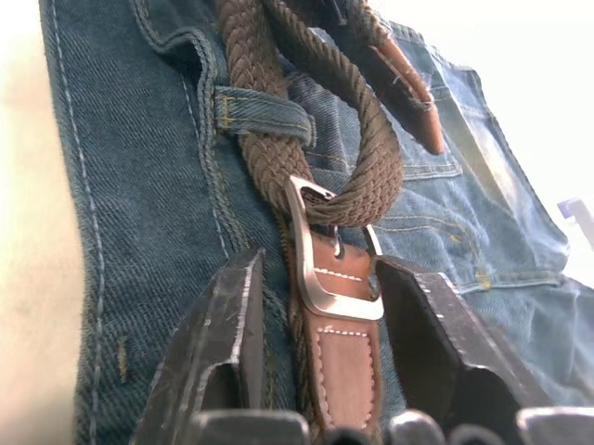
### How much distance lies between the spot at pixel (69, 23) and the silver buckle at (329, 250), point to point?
0.099 m

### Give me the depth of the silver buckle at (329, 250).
0.104 m

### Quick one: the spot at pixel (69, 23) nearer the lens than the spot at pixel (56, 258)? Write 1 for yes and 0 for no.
0

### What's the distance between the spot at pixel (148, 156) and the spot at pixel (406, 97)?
0.081 m

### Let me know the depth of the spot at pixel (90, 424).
0.071 m

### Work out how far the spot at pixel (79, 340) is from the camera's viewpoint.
0.075 m

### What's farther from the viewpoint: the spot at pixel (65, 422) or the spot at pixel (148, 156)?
the spot at pixel (148, 156)

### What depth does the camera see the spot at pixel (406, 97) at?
0.116 m

